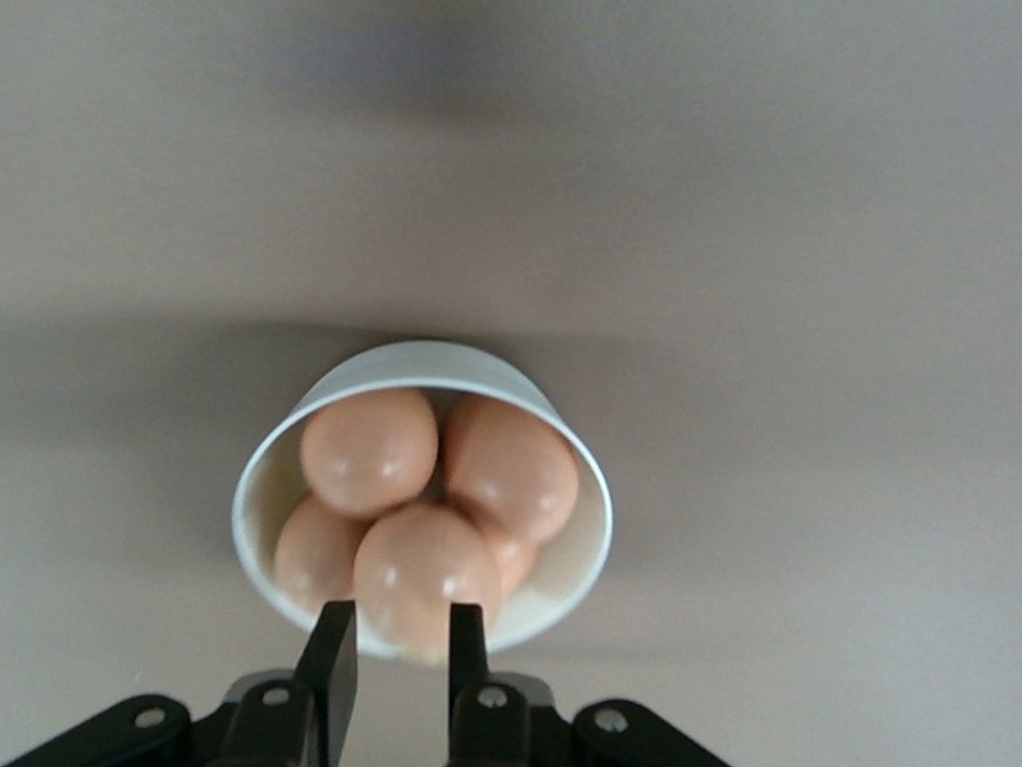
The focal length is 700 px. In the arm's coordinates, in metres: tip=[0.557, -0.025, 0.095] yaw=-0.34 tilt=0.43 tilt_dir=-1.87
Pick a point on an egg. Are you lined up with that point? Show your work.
Egg: at (369, 448)
Going straight down, the gripper lands at: (409, 540)
Gap right in the picture ~ -0.011 m
Gap up in the picture ~ 0.023 m
Picture right, in the arm's axes = (cos(yaw), sin(yaw)) = (cos(-0.34), sin(-0.34)) = (0.943, -0.333)
Picture up, in the arm's axes = (-sin(yaw), cos(yaw)) = (0.333, 0.943)
Move = gap right * picture right + gap up * picture up = -0.011 * (0.943, -0.333) + 0.023 * (0.333, 0.943) = (-0.003, 0.025) m
Goal = tip + move = (0.557, -0.025) + (-0.003, 0.025) = (0.554, 0.000) m
Length of the move = sqrt((-0.003)**2 + 0.025**2) = 0.025 m
Lined up (within 0.02 m)? 0.025 >= 0.02, so no
